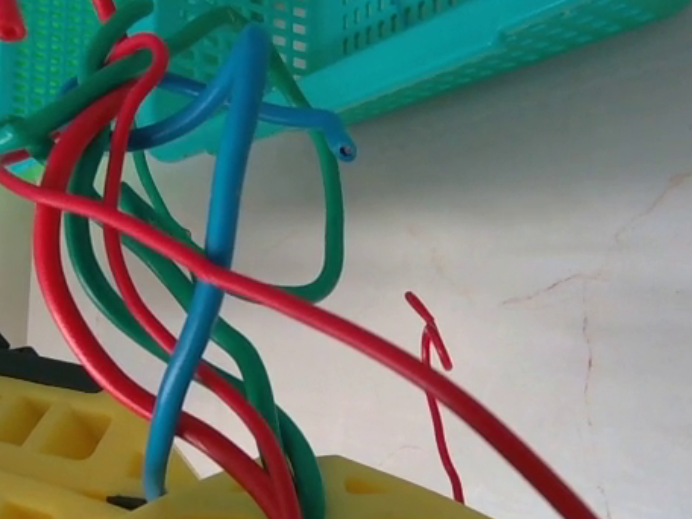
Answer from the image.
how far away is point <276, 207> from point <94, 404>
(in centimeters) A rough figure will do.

That's roughly 28 cm.

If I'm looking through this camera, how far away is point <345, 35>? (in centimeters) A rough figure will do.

It's roughly 34 cm from the lens.

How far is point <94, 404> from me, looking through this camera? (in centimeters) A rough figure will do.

Depth: 11 cm.

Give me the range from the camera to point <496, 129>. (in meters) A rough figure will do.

0.28 m, roughly.

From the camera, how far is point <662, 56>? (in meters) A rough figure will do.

Looks like 0.23 m.

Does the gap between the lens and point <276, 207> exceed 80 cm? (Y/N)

N

